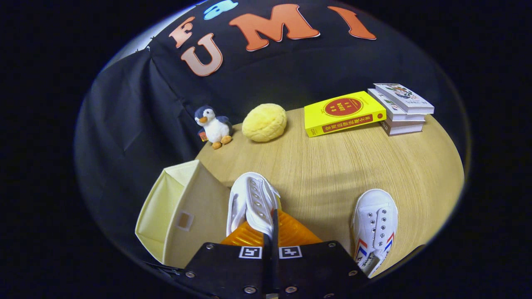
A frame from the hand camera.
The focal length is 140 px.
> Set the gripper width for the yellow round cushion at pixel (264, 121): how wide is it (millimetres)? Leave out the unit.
149
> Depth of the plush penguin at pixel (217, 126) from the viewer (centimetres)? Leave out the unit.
56.7
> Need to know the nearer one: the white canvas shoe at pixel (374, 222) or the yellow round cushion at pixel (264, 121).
white canvas shoe
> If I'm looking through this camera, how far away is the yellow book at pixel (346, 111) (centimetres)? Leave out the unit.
34.7
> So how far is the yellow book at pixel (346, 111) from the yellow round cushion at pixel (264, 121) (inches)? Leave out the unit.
10.2
